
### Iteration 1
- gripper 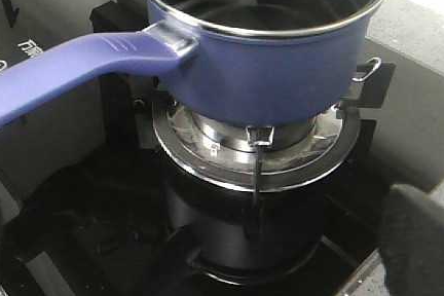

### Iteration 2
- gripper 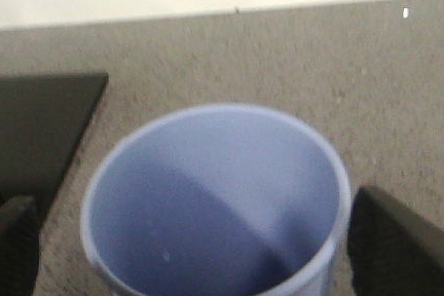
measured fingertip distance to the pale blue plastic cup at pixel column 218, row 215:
3.5 inches
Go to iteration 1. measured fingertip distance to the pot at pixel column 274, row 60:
7.8 inches
